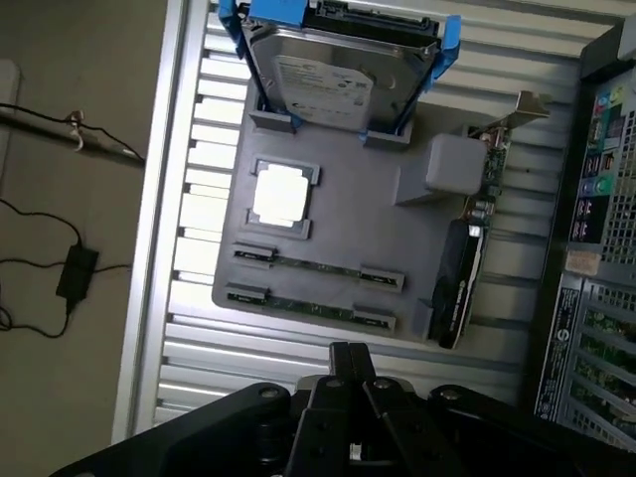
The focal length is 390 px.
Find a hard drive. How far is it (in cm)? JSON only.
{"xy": [334, 65], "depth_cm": 21.4}
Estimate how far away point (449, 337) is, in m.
0.271
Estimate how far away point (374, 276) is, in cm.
32.5
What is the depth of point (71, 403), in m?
1.244
